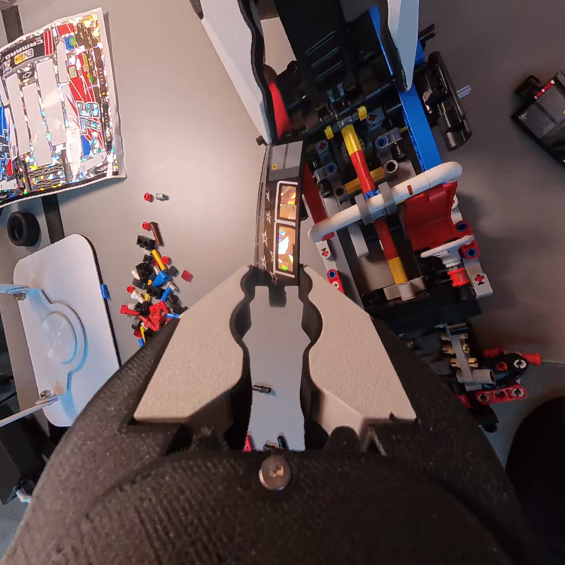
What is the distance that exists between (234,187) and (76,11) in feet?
0.893

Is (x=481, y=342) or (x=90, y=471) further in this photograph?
(x=481, y=342)

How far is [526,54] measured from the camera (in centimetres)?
16.0

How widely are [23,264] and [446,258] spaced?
47.2 centimetres

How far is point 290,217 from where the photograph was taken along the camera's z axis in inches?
5.32

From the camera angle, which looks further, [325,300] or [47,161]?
[47,161]

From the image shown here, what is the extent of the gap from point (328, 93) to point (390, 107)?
3.4 cm

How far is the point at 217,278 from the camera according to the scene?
0.796 ft

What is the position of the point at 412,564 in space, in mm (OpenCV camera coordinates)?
(20, 43, 39)

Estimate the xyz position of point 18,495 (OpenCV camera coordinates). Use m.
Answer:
(-0.330, 0.266, 0.312)

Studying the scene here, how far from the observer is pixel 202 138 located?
24.0cm

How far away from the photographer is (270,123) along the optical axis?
15.0 cm

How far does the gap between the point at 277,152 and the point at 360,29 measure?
7.3 centimetres

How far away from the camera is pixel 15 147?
0.302 m

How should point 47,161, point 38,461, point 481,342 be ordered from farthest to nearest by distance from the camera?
point 38,461
point 47,161
point 481,342

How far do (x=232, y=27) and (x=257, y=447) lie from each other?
0.962 ft

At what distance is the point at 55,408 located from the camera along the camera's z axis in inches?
13.19

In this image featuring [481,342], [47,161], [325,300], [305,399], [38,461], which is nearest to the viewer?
[305,399]

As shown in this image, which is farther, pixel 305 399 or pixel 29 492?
pixel 29 492

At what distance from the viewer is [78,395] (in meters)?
0.317

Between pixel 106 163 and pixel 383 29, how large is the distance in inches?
10.69

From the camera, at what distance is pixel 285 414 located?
0.225 meters

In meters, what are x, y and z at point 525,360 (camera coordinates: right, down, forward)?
(0.131, 0.042, 0.143)
